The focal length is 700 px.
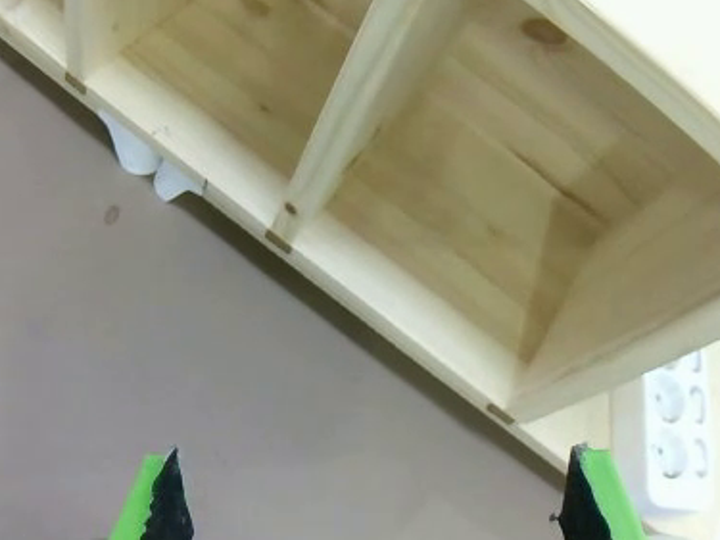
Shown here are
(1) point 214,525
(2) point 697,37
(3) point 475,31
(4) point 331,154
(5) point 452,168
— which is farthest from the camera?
(5) point 452,168

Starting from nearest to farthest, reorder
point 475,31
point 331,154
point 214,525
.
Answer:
point 331,154, point 214,525, point 475,31

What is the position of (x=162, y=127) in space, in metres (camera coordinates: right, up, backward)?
(-0.136, 0.098, -0.457)

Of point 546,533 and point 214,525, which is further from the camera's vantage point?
point 546,533

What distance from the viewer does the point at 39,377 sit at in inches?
17.02

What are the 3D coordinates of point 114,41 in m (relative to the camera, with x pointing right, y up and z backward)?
(-0.172, 0.160, -0.448)

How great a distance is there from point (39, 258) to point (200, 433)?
0.562 feet

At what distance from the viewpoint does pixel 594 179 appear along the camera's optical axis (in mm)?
507

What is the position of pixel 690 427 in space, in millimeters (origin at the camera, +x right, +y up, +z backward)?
(248, -118, -473)

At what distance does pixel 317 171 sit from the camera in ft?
1.26

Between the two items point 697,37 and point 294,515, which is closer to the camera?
point 697,37

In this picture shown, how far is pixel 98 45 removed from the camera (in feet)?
1.43

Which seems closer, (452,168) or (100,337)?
(100,337)

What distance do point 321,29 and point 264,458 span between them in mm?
331

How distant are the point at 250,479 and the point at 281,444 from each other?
0.03 m

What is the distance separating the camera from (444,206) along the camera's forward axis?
1.663ft

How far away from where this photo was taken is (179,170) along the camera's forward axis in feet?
1.52

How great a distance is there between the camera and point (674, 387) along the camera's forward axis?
48.7cm

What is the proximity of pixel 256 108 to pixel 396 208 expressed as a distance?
124 mm

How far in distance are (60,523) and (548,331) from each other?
36.2cm

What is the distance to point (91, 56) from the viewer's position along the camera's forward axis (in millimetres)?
437

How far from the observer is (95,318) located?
461mm

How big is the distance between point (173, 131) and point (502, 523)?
37.2cm
